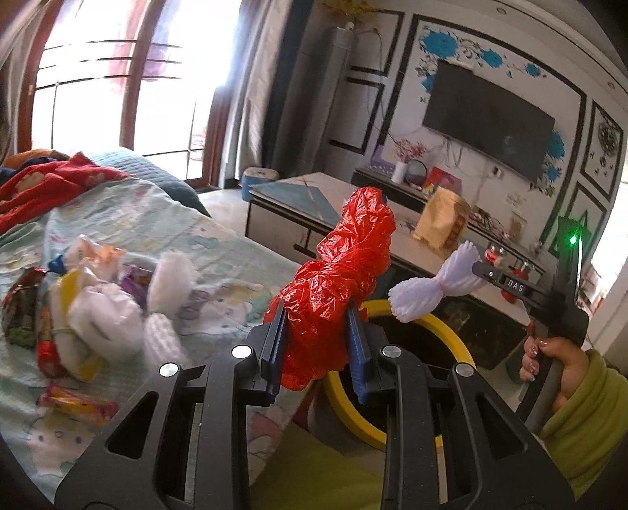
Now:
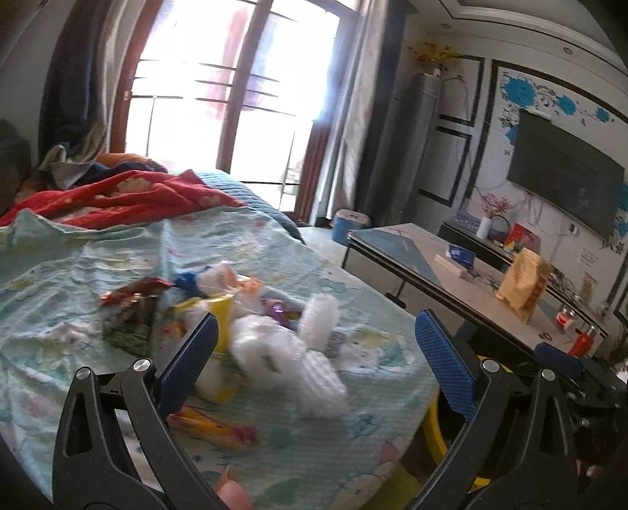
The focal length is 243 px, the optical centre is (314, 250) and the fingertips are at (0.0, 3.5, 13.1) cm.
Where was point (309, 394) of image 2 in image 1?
[150, 361]
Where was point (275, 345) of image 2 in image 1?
[94, 309]
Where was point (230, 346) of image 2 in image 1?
[68, 319]
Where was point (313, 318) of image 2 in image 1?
[158, 279]
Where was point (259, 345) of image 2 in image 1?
[84, 312]
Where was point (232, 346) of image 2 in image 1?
[68, 318]
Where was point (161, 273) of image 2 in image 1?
[43, 262]
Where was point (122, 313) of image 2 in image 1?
[10, 308]
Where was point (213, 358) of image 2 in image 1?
[65, 334]
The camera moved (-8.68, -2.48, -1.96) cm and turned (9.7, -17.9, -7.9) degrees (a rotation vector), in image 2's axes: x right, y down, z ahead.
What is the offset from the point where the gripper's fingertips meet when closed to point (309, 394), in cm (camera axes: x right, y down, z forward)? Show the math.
In image 1: (150, 361)
Lens distortion: too large to triangulate
Depth by eye: about 18.0 cm
Right of the camera: about -0.4 cm
Down from the camera: about 12.2 cm
From the fingertips = (right, down, depth) - fingertips = (-0.4, 12.2, 18.0) - (0.0, 3.5, 13.1) = (-0.4, 8.7, 4.9) cm
Between the fingers? no
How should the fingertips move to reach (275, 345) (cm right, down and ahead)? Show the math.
In image 1: (94, 309)
Lens distortion: too large to triangulate
Depth by eye: about 16.4 cm
Right of the camera: about -2.8 cm
Down from the camera: about 6.9 cm
From the fingertips = (right, down, depth) - fingertips = (-2.8, 6.9, 16.4) - (0.0, 3.5, 13.1) = (-2.8, 3.4, 3.3) cm
Between the fingers? no
